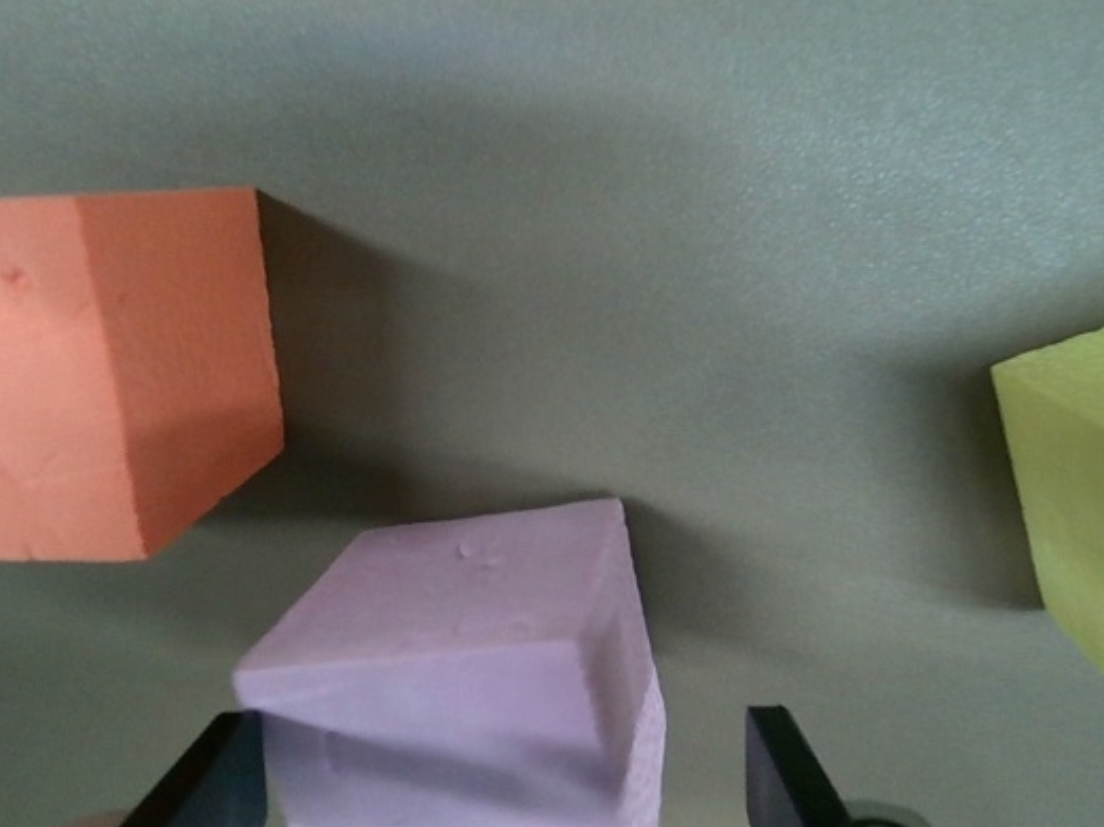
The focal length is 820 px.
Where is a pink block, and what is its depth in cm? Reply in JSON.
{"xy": [455, 692], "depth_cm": 13.4}
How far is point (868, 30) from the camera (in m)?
0.15
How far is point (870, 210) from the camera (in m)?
0.16
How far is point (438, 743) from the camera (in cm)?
13.7
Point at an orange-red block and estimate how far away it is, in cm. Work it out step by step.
Position in the image: (79, 381)
Endpoints: (78, 194), (82, 558)
Size in the image = √((82 − 78)² + (558 − 194)²) = 364 px
Physical size ≈ 5.8 cm
Depth = focal length × physical size ÷ size in the image = 820 × 5.8 ÷ 364 = 13.1 cm
